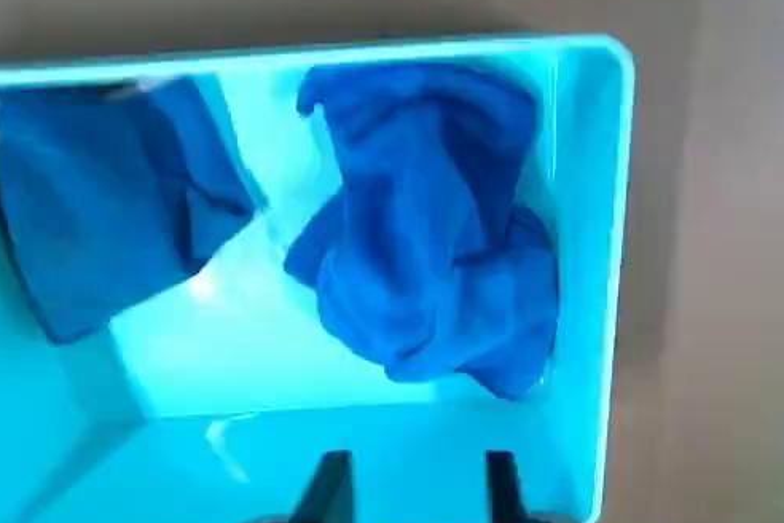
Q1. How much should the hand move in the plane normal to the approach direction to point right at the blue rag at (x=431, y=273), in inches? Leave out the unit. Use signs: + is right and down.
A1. [-0.1, -1.3]

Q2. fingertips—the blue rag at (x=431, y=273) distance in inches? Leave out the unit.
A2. 5.5

